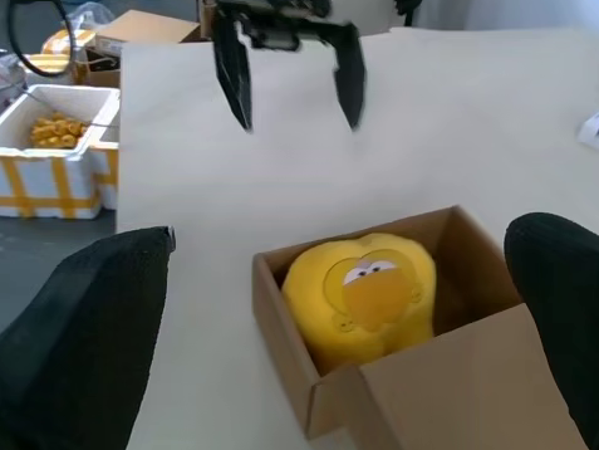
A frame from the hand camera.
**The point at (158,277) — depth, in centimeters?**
The point at (158,277) sits about 9 centimeters away.

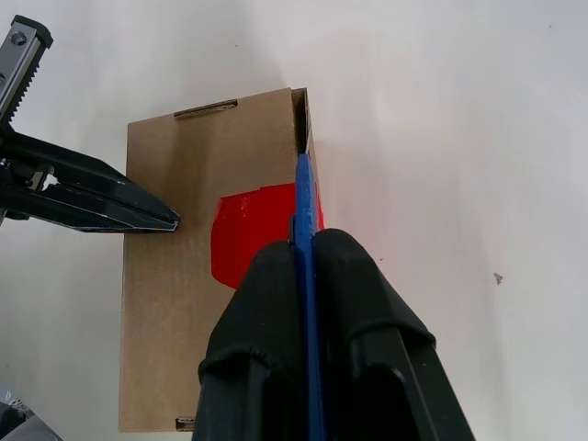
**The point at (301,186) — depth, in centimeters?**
The point at (301,186) sits about 11 centimeters away.

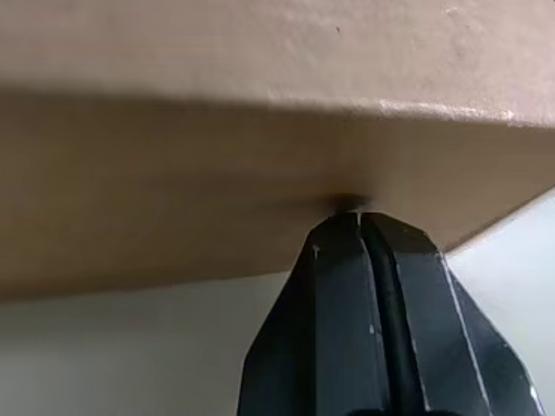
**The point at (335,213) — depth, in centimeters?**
The point at (335,213) sits about 10 centimeters away.

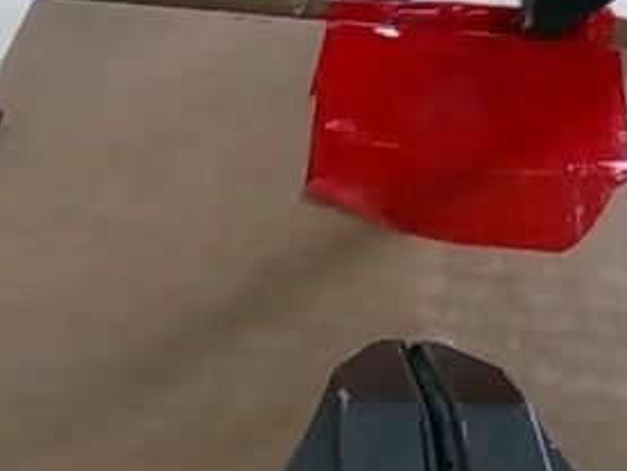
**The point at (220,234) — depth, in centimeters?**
The point at (220,234) sits about 12 centimeters away.

